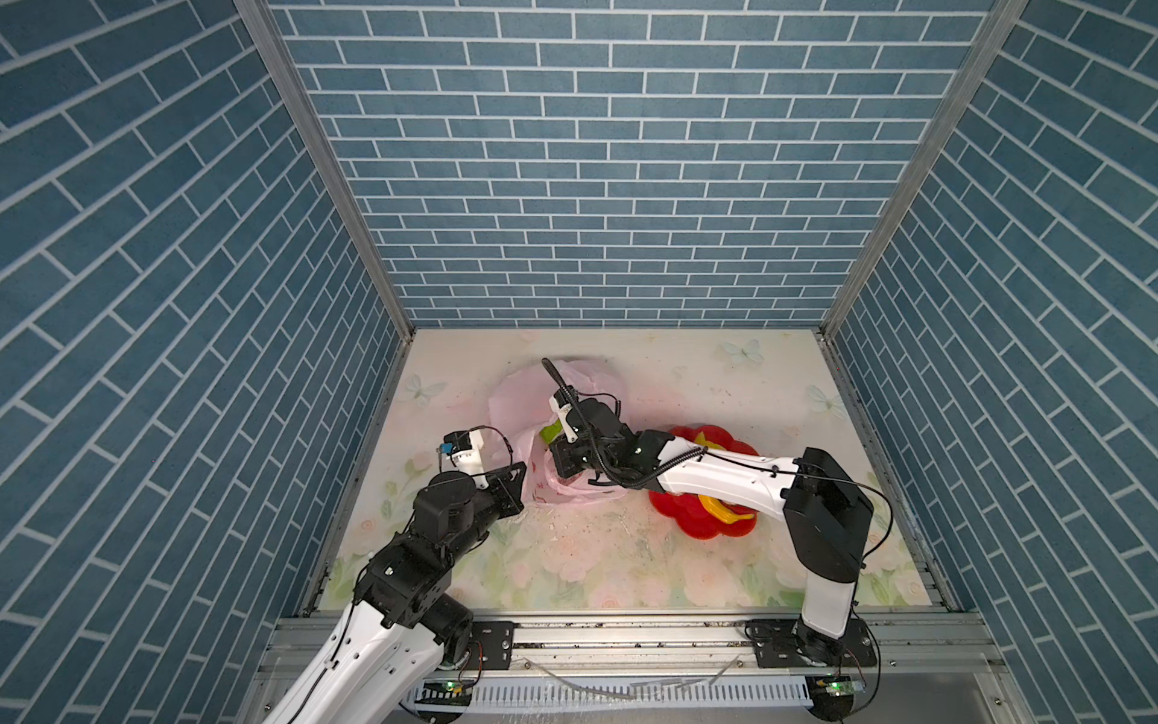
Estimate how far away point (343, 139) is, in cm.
87.7
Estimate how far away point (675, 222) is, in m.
1.019
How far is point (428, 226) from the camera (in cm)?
102.2
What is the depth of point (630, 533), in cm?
88.1
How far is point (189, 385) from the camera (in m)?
0.607
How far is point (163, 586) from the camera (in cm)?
57.0
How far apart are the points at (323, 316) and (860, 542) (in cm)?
99.6
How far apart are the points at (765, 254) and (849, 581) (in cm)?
80.2
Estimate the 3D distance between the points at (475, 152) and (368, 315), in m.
0.480
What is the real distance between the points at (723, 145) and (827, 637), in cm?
87.0
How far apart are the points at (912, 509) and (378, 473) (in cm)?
115.9
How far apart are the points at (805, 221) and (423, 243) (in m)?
0.895
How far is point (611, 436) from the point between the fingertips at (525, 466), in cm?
18.1
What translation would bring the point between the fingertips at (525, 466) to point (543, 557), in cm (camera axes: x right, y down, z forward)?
1.7, 19.8, 10.7
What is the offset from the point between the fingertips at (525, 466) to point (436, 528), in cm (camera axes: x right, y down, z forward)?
-6.4, 2.3, -22.5
